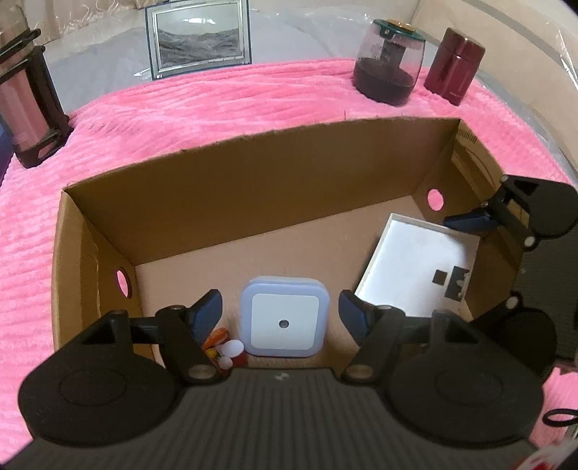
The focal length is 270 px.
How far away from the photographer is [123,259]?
21.3 cm

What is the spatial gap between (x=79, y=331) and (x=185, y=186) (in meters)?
0.12

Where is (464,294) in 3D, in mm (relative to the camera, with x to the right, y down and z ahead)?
(144, 52, 171)

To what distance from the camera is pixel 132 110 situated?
1.176 ft

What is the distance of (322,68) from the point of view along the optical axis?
0.48 metres

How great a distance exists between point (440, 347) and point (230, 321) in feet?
0.62

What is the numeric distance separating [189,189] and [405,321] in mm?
153

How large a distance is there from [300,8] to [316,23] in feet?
0.84

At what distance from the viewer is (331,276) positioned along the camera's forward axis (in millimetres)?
251

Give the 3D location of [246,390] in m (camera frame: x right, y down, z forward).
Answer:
(-0.008, 0.037, 0.054)

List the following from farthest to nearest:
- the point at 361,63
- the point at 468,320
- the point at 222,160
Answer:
the point at 361,63, the point at 468,320, the point at 222,160

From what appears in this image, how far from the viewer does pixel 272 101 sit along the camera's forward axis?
0.39 meters

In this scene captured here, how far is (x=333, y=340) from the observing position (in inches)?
8.69

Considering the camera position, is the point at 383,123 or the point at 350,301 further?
the point at 383,123

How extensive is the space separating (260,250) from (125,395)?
21.5 cm

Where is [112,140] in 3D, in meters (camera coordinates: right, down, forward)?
(-0.252, -0.132, 0.329)

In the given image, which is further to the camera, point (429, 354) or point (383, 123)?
point (383, 123)

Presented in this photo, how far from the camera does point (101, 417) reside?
3.6 centimetres

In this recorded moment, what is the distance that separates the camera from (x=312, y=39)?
0.62 m

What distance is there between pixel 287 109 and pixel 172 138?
17.6cm

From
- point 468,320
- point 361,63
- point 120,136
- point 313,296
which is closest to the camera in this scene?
point 313,296

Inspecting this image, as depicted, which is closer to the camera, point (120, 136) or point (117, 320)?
point (117, 320)

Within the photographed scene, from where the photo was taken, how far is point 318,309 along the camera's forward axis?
189mm
